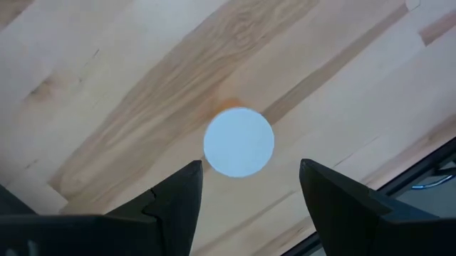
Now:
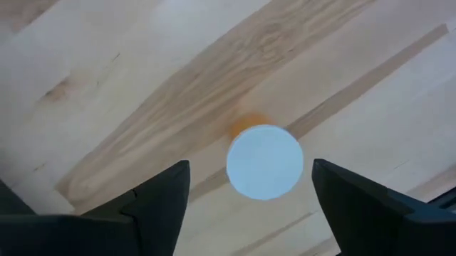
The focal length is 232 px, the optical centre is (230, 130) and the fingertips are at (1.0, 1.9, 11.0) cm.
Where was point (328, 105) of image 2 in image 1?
[301, 88]
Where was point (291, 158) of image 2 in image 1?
[261, 137]
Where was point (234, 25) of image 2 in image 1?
[207, 15]
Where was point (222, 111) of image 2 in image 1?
[203, 99]
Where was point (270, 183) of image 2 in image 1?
[244, 160]
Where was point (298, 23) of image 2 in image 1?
[269, 10]
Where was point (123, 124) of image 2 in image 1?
[108, 118]
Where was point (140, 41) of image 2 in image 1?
[117, 37]
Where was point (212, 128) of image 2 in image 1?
[194, 115]
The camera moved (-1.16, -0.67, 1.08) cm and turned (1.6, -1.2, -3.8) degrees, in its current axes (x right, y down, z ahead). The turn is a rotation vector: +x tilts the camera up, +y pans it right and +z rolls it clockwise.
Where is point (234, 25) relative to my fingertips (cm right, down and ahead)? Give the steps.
Same point in image 1: (207, 15)
Lens distortion: small
With the camera's turn undone = (207, 15) rotated by (-1.6, 1.2, 3.8) degrees = (220, 22)
Disparity in x = 220 - 234 = -14 px
Pixels from centre = 220 - 230 = -10 px
Depth = (focal length × move right - pixels from centre × move ahead) / disparity = (232 × (-1.16) - (-10) × 1.08) / (-14) = (-269.12 - (-10.8)) / (-14) = -258.32 / (-14) = 18.5 cm
Right of the camera = (x - centre x) × depth / focal length = (234 - 230) × 18.5 / 232 = 0.3 cm
Down from the camera = (y - centre y) × depth / focal length = (25 - 130) × 18.5 / 232 = -8.4 cm
Offset = (right, down, depth) - fingertips = (0.3, -8.4, 18.5) - (1.0, 1.9, 11.0) = (-0.7, -10.3, 7.5) cm
Between the fingers? no
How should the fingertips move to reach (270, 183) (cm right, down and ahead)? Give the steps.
Same point in image 1: (244, 160)
Lens distortion: small
With the camera's turn undone = (244, 160) rotated by (-1.6, 1.2, 3.8) degrees = (247, 168)
Disparity in x = 247 - 270 = -23 px
Pixels from centre = 247 - 230 = 17 px
Depth = (focal length × move right - pixels from centre × move ahead) / disparity = (232 × (-1.16) - 17 × 1.08) / (-23) = (-269.12 - 18.36) / (-23) = -287.48 / (-23) = 12.5 cm
Right of the camera = (x - centre x) × depth / focal length = (270 - 230) × 12.5 / 232 = 2.2 cm
Down from the camera = (y - centre y) × depth / focal length = (183 - 130) × 12.5 / 232 = 2.9 cm
Offset = (right, down, depth) - fingertips = (2.2, 2.9, 12.5) - (1.0, 1.9, 11.0) = (1.2, 1.0, 1.5) cm
Between the fingers? maybe
